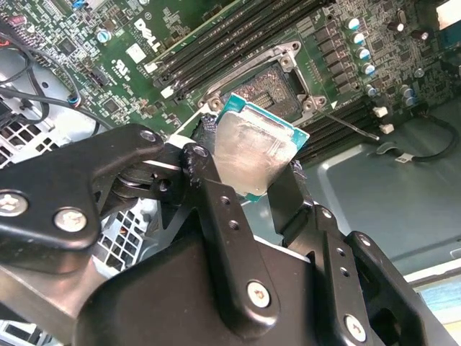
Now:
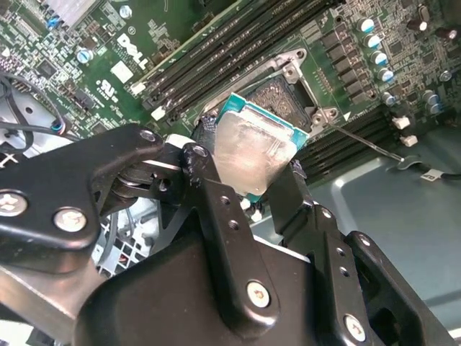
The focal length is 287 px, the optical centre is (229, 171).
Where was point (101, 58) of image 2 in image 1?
[118, 39]
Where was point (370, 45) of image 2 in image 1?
[356, 41]
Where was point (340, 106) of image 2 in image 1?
[328, 95]
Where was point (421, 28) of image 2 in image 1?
[399, 29]
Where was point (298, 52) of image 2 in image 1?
[293, 45]
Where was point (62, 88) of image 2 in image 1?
[79, 65]
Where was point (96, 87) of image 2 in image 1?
[111, 66]
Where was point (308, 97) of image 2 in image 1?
[301, 85]
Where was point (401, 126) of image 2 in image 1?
[380, 115]
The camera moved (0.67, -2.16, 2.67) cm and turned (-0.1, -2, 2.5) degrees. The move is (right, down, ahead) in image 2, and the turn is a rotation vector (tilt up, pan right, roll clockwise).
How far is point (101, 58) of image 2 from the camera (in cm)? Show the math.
In image 1: (118, 39)
Lens distortion: small
Without the rotation = (118, 39) rotated by (0.1, 2, -2.5) degrees = (124, 45)
Parallax in x = 124 - 101 = 23 px
Pixels from centre = 124 - 229 = -105 px
Depth = (focal length * move right - pixels from centre * move ahead) / parallax = (287 * 0.67 - (-105) * 2.67) / 23 = (192.29 - (-280.35)) / 23 = 472.64 / 23 = 20.5 cm
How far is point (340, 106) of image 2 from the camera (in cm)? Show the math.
In image 1: (328, 95)
Lens distortion: small
Without the rotation = (328, 95) rotated by (0.1, 2, -2.5) degrees = (336, 89)
Parallax in y = 89 - 106 = -17 px
Pixels from centre = 89 - 171 = -82 px
Depth = (focal length * move down - pixels from centre * move ahead) / parallax = (287 * (-2.16) - (-82) * 2.67) / (-17) = (-619.92 - (-218.94)) / (-17) = -400.98 / (-17) = 23.6 cm
